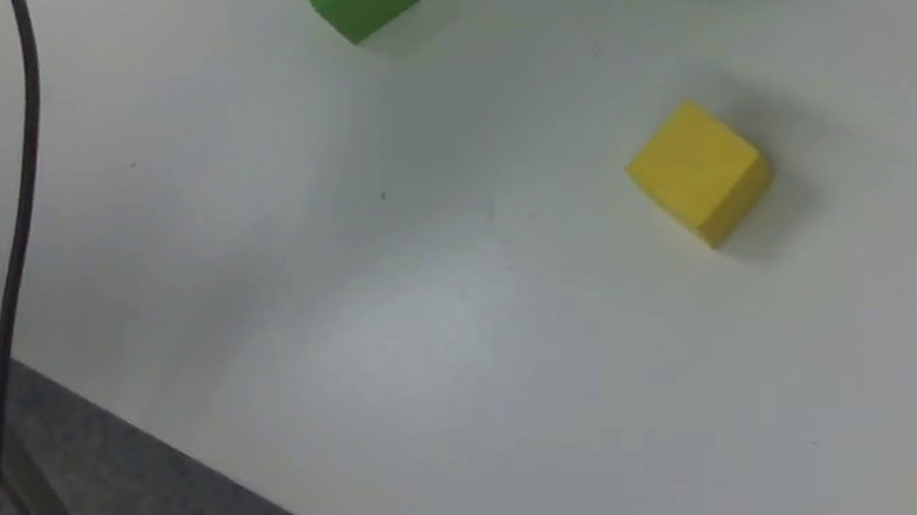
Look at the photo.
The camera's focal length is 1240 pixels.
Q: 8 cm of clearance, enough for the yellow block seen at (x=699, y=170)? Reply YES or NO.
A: YES
